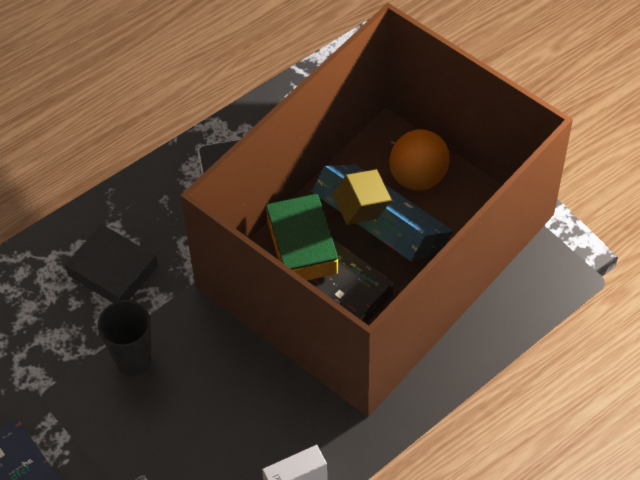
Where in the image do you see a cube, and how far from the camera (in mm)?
(361,197), 2013 mm

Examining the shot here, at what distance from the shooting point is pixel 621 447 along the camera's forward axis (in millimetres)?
2649

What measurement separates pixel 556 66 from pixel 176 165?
1109 mm

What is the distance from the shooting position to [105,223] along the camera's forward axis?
2175 millimetres

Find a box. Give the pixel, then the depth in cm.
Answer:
(111, 265), 210.5 cm

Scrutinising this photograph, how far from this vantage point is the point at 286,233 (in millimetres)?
2058

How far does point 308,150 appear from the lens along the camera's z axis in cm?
214.0

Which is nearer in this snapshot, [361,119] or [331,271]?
[331,271]

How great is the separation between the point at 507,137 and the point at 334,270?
29.4 centimetres

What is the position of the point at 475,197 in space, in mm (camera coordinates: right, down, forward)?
(215, -59, 2182)

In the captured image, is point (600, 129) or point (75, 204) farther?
point (600, 129)

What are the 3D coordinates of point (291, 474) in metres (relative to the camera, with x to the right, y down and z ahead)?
(-0.034, 0.280, 1.891)

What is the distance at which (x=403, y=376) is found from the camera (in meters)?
2.032

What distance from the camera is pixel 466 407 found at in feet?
8.837

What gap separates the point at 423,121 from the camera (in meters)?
2.222

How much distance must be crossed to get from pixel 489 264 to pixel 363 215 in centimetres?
17.7

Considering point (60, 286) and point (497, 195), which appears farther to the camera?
point (60, 286)

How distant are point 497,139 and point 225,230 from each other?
1.409 ft

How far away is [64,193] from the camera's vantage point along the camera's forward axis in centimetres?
294.4
